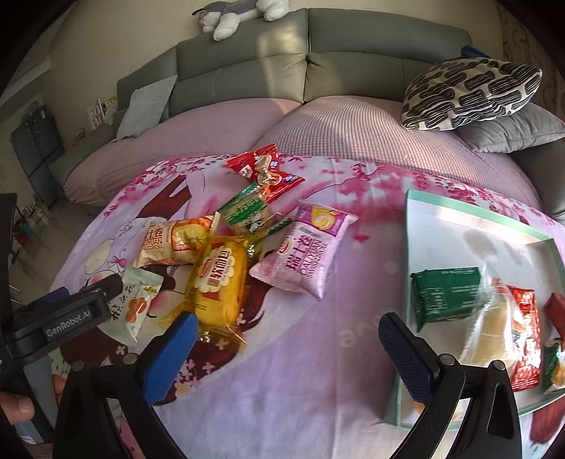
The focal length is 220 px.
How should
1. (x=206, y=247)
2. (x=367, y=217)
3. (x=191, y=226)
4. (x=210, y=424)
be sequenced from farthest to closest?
1. (x=367, y=217)
2. (x=191, y=226)
3. (x=206, y=247)
4. (x=210, y=424)

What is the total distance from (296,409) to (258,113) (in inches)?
29.20

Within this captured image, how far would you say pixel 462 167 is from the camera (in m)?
0.291

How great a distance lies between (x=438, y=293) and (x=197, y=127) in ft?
2.436

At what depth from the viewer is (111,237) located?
0.830 feet

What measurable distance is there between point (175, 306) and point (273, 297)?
0.100 m

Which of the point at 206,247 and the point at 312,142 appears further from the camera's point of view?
the point at 312,142

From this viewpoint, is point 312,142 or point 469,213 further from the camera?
point 312,142

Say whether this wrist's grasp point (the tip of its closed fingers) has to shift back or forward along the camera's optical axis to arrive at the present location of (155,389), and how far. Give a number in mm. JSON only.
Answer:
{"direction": "back", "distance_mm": 72}

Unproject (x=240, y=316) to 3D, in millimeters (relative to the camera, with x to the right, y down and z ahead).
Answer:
(-39, 58, 179)

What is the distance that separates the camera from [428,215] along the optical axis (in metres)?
0.217

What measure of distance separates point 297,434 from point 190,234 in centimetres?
19.8

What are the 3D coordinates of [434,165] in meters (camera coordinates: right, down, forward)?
(0.273, -0.154, 0.310)

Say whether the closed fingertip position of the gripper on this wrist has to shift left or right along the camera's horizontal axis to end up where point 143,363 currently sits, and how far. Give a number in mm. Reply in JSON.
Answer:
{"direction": "left", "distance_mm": 54}

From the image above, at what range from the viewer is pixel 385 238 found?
21.0 cm

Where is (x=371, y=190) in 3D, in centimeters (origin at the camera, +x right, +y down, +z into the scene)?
(11.0, -7.6, 26.0)

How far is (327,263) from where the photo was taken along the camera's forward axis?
17.4cm

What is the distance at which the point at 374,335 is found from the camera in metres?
0.152

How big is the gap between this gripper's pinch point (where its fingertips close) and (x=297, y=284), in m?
0.041

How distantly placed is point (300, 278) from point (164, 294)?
5.71 inches

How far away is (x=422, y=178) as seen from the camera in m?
0.265

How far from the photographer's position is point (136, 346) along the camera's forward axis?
0.164 metres

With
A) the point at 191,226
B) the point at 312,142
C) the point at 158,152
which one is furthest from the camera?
the point at 158,152

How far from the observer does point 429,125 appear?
33.7cm

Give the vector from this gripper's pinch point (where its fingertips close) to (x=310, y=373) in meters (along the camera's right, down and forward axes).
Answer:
(0.017, 0.055, 0.012)

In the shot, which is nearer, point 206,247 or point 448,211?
point 206,247

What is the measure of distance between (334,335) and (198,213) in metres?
0.216
